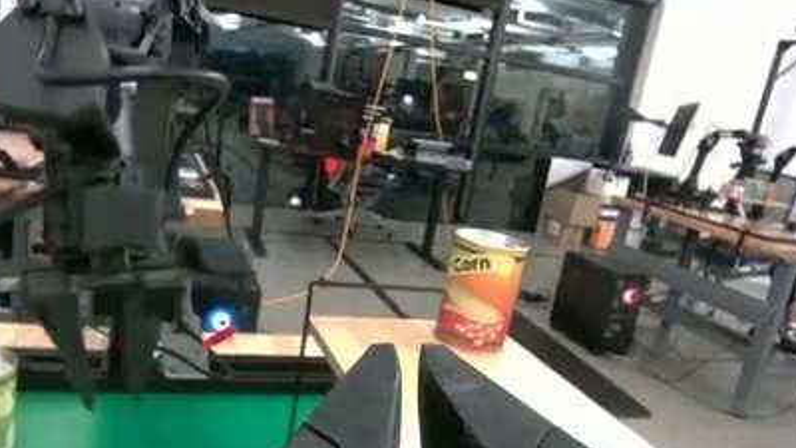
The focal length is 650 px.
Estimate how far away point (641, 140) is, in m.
4.477
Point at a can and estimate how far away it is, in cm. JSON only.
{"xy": [488, 253], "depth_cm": 56.2}
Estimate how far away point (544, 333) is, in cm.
361.4
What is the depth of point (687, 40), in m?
5.155
